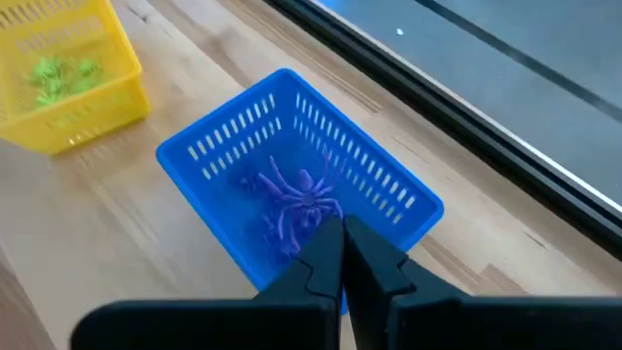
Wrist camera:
**Depth-wise, which is further back, the surface at (610, 145) or the blue basket at (390, 184)?**
the surface at (610, 145)

**How much distance separates the camera from the surface at (54, 261) in centimeters?**
23.8 cm

**how far away is the surface at (537, 170) from the camera in this shot
Answer in centimeters.**
25.6 cm

**Estimate the distance that separates the blue basket at (390, 184) and the surface at (553, 131). Answer in centimeters.**
109.2 cm

**Range to the surface at (428, 179) in centimeters?**
27.1 cm

**How long would a straight line from the surface at (54, 261) to the surface at (610, 145) be in centimeters?**
137.2 cm

